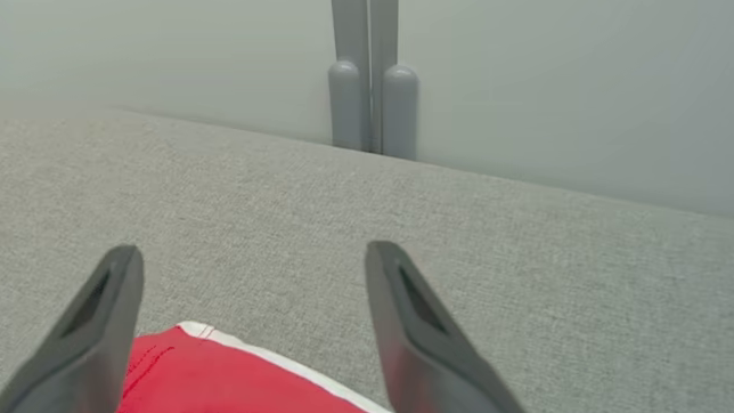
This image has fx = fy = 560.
How far back from the lens is the spot at pixel (x=555, y=366), in cm? -> 27.2 cm
How far from the camera would you say the spot at pixel (x=540, y=394) is, in cm? -> 26.2 cm
Could you work out the distance between the spot at pixel (x=312, y=66) and the spot at pixel (x=66, y=178), in cm? -> 40.0 cm
What is the depth separation between the spot at pixel (x=498, y=291) and the spot at pixel (x=312, y=66), the farther of the two, in cm? -> 40.8 cm
Which object lies further away from the lens, the spot at pixel (x=412, y=176) or the spot at pixel (x=527, y=126)? -> the spot at pixel (x=527, y=126)
What distance separates the spot at pixel (x=66, y=178) from the camera, in cm? -> 37.2 cm
